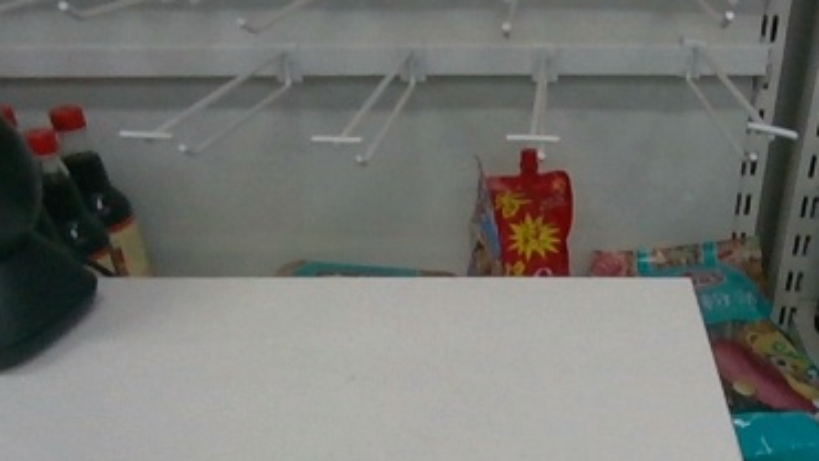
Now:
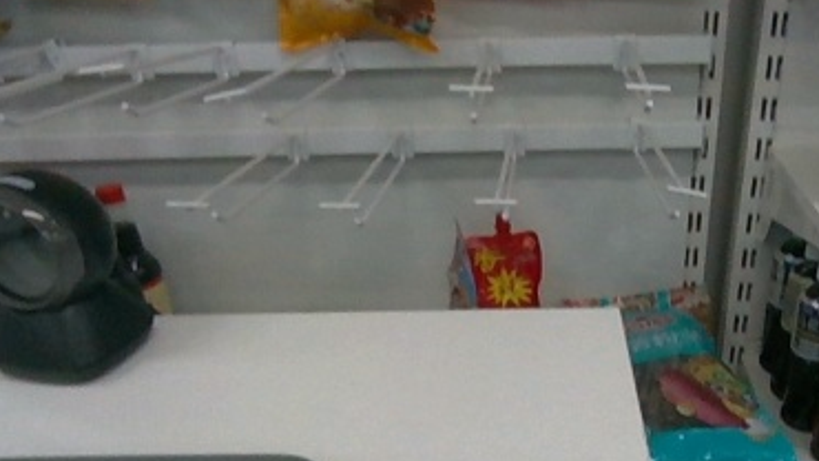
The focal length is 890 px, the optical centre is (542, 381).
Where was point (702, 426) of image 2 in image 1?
[765, 410]
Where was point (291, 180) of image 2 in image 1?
[279, 106]
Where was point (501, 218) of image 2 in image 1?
[533, 156]
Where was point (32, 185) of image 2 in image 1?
out of view
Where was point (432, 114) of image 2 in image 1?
[448, 28]
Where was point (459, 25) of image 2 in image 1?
out of view
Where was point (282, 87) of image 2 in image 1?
out of view
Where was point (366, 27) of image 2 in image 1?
out of view
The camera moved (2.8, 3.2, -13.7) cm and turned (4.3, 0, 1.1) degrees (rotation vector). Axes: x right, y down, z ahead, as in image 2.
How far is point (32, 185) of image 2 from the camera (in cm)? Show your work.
Same point in image 1: out of view, so can't triangulate
Depth ≈ 55.7 cm
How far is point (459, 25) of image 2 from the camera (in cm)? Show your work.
Same point in image 1: out of view, so can't triangulate
Depth ≈ 96.3 cm
